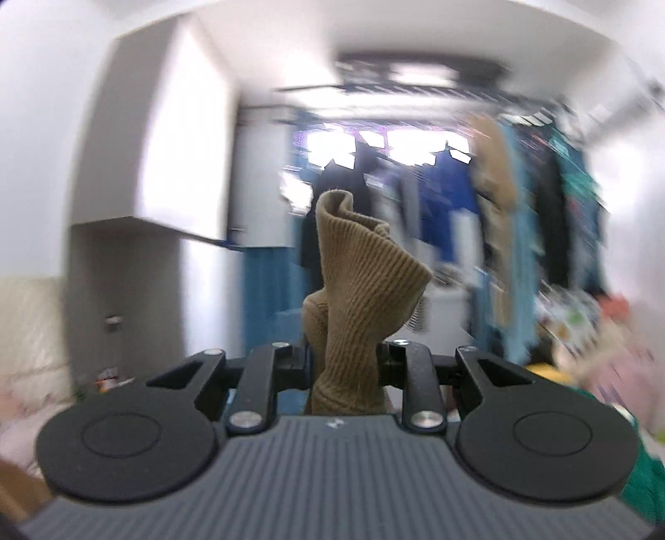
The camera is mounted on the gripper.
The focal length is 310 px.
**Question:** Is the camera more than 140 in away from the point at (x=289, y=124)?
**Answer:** no

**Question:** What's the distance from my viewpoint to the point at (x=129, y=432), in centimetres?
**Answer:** 4.5 cm, roughly.

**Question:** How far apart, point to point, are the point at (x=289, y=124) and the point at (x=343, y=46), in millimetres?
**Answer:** About 779 mm, straight-line.

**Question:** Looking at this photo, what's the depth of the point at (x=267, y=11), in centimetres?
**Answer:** It's about 119.3 cm away.

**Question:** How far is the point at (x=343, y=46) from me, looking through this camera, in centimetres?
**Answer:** That's 149.8 cm.

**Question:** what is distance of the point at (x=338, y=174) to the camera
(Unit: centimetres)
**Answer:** Maybe 122.0 cm.

